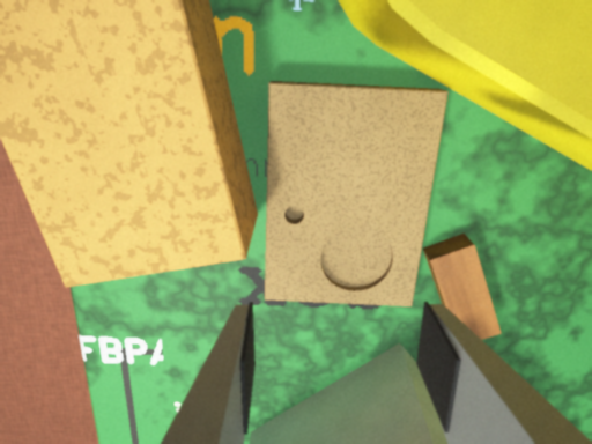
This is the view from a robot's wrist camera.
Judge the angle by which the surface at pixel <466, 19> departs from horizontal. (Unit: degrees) About 0°.
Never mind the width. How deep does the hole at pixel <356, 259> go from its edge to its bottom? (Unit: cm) About 0.4 centimetres.
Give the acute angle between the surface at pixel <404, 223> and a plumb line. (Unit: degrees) About 90°.
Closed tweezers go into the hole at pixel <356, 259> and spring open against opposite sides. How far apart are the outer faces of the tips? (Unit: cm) About 3.1 centimetres.
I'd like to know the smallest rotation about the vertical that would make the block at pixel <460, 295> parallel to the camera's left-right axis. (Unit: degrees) About 67°.
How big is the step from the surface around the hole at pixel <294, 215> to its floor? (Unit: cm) About 0.6 centimetres.
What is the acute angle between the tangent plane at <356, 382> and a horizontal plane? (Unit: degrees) About 90°.
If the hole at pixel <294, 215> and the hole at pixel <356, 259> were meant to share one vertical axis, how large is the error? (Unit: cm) About 3.4 centimetres.
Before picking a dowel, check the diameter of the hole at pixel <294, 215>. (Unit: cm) About 0.8 centimetres.
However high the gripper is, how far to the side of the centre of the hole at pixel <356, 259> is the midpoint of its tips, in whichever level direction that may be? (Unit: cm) About 3.3 centimetres.
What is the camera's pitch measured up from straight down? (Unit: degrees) About 22°.
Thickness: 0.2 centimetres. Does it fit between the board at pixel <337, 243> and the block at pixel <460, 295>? Yes.
